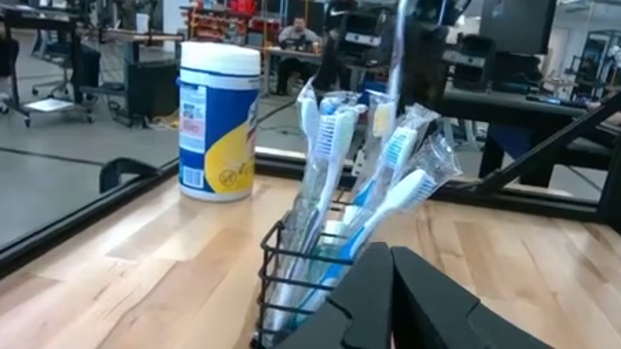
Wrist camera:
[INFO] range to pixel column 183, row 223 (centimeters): 68.3
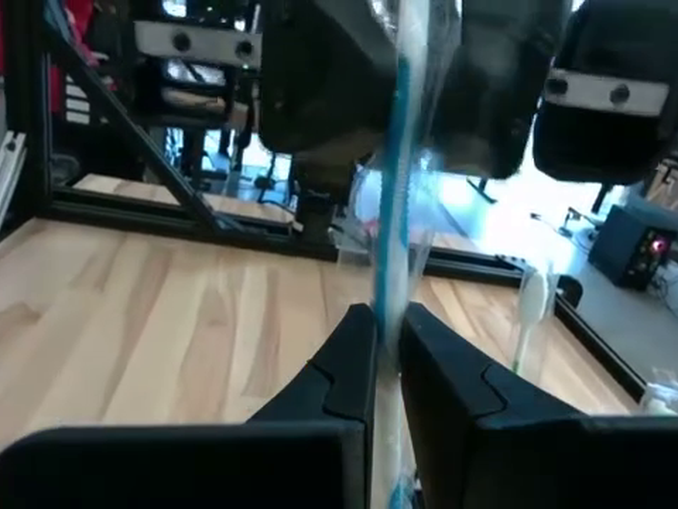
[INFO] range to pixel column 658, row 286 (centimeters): 315.8
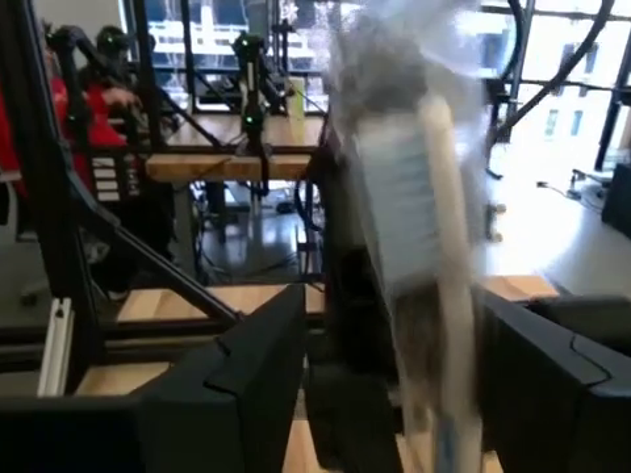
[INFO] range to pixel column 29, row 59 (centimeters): 43.5
